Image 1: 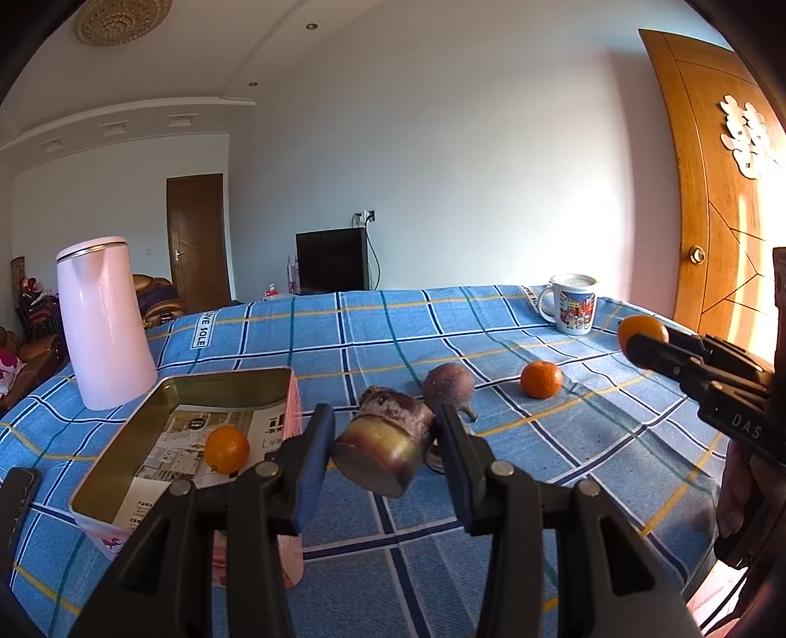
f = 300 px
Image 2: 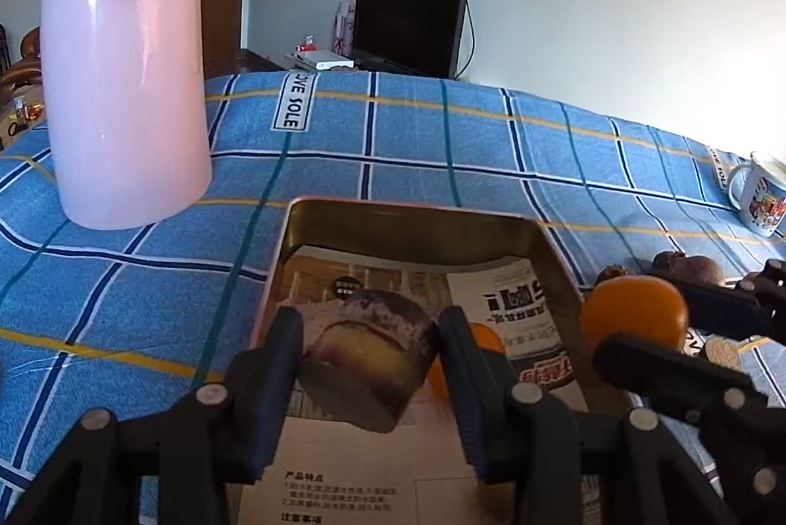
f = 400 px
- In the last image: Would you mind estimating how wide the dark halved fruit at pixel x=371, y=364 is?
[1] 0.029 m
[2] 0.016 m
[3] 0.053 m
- 1
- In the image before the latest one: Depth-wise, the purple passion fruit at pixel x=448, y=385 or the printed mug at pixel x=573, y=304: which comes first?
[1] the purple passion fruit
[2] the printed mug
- 1
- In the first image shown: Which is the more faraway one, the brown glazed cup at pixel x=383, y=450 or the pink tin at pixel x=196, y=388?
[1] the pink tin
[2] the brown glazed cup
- 1
